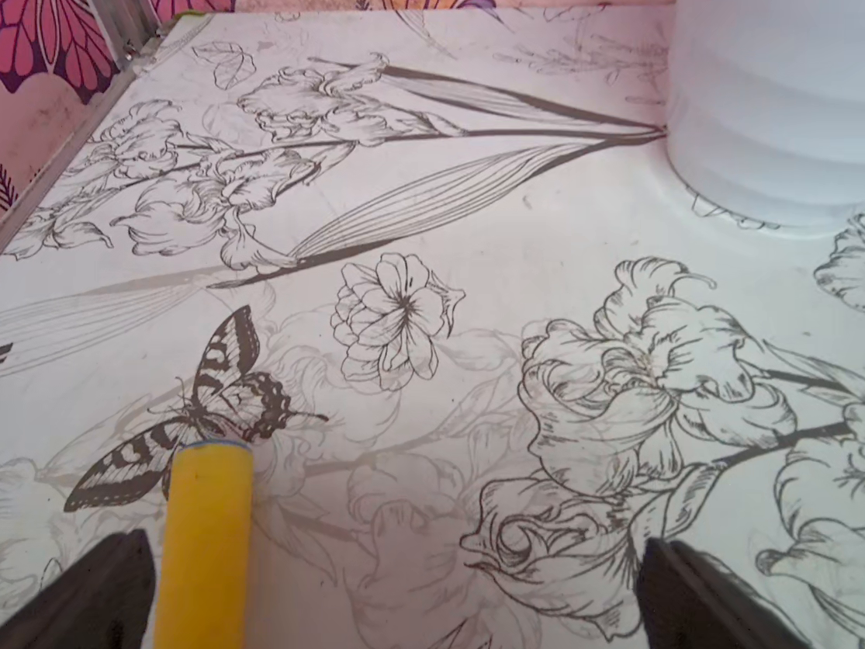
tip-to-yellow strip at (205,581) offset = 5.5cm to the left, 4.9cm down, 3.1cm forward
gripper tip distance to the white plant pot at (845,55) = 19.2cm
